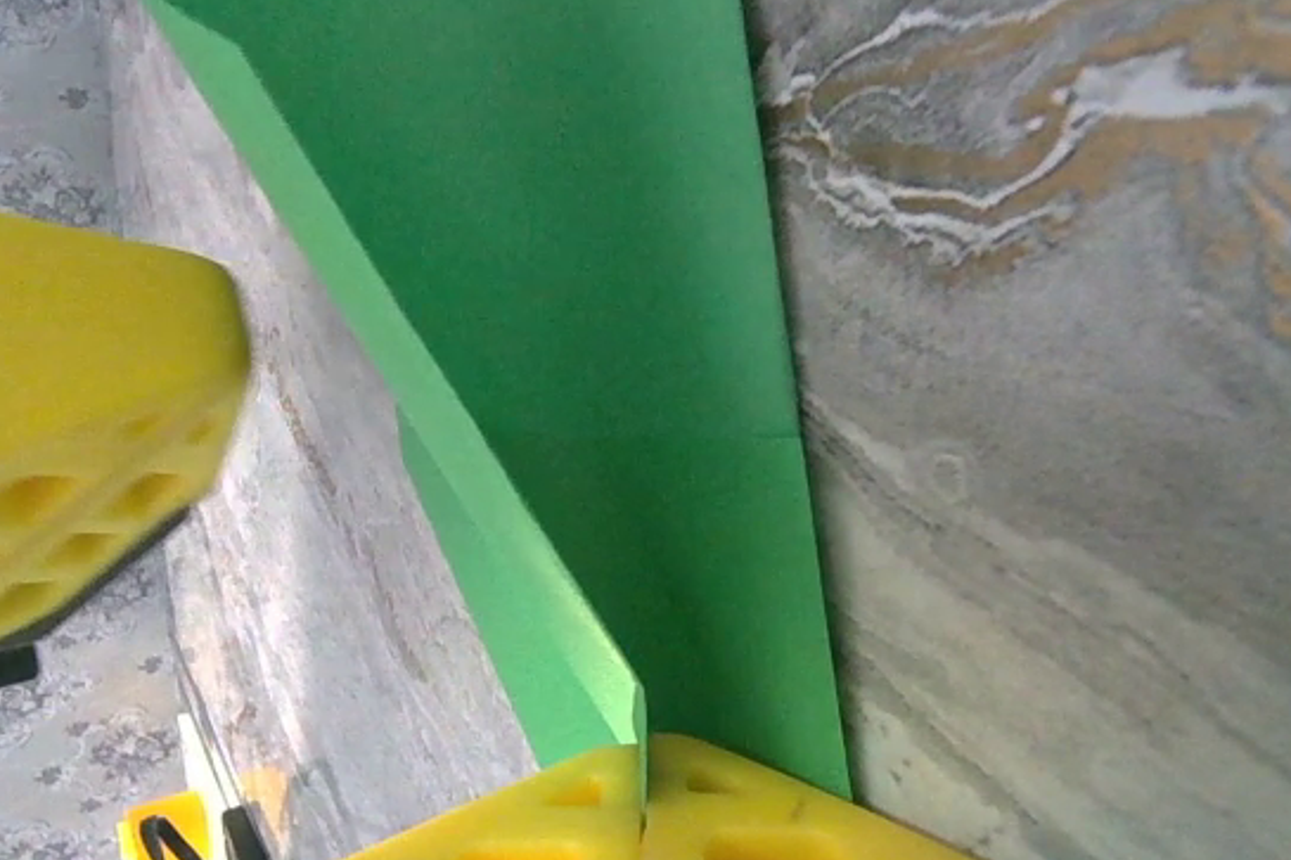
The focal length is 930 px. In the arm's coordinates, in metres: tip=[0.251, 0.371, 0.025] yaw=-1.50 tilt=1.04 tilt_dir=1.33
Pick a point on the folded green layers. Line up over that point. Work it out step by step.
Folded green layers: pixel (586, 294)
Spot straight below the gripper: (708, 764)
Offset right in the picture ~ 0.002 m
Offset up in the picture ~ 0.049 m
Picture right, in the arm's axes = (cos(yaw), sin(yaw)) = (cos(-1.50), sin(-1.50)) = (0.071, -0.997)
Picture up, in the arm's axes = (-sin(yaw), cos(yaw)) = (0.997, 0.071)
Move = offset right * picture right + offset up * picture up = 0.002 * (0.071, -0.997) + 0.049 * (0.997, 0.071) = (0.049, 0.001) m
New position = tip + move = (0.251, 0.371) + (0.049, 0.001) = (0.300, 0.372) m
Distance to move = sqrt(0.049**2 + 0.001**2) = 0.049 m
Lined up already (within 0.02 m)? 0.049 >= 0.02, so no
